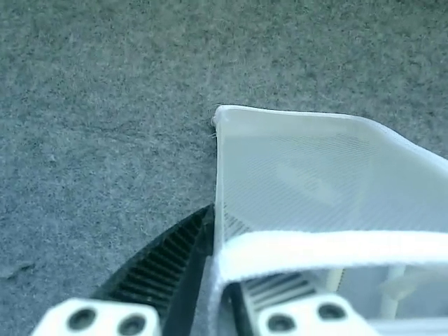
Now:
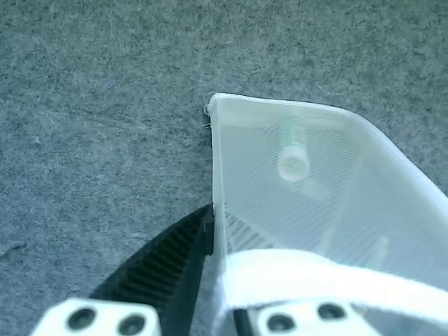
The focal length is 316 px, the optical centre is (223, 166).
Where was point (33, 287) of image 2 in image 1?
[39, 311]
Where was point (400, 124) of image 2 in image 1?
[405, 128]
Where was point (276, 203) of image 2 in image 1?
[290, 208]
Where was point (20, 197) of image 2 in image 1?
[32, 215]
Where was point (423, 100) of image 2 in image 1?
[424, 104]
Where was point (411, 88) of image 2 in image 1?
[412, 94]
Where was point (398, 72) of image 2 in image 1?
[397, 80]
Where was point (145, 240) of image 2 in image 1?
hidden
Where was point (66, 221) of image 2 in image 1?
[77, 238]
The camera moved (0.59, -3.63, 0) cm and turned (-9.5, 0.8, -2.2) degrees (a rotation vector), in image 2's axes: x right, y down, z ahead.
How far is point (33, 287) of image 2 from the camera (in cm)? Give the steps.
Match in image 1: (39, 311)
Lens distortion: small
With the camera's turn undone = (39, 311) rotated by (9.5, -0.8, 2.2) degrees = (40, 246)
Parallax in y = 246 - 287 = -41 px
Pixels from centre = 246 - 166 = 80 px
Depth = (focal length · move down - pixels from centre · move ahead) / parallax = (316 · (-3.63) - 80 · 0) / (-41) = (-1147.08 - 0) / (-41) = -1147.08 / (-41) = 28.0 cm
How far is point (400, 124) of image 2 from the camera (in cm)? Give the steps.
Match in image 1: (405, 128)
Lens distortion: small
With the camera's turn undone = (405, 128) rotated by (9.5, -0.8, 2.2) degrees = (407, 81)
Parallax in y = 81 - 124 = -43 px
Pixels from centre = 81 - 166 = -85 px
Depth = (focal length · move down - pixels from centre · move ahead) / parallax = (316 · (-3.63) - (-85) · 0) / (-43) = (-1147.08 - 0) / (-43) = -1147.08 / (-43) = 26.7 cm
